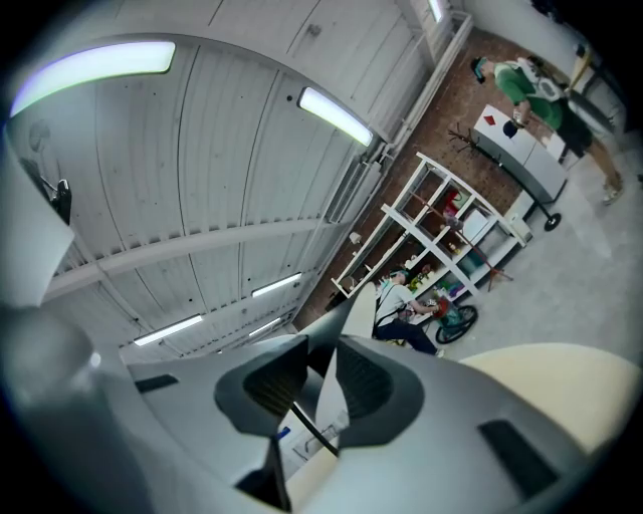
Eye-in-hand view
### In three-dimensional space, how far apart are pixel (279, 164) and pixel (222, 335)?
473.4 cm

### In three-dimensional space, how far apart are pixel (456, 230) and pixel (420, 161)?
162.5 cm

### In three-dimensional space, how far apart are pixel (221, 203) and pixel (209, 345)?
449.6 cm

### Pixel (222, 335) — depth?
372.8 cm

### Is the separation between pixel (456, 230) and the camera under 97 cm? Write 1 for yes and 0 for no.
0

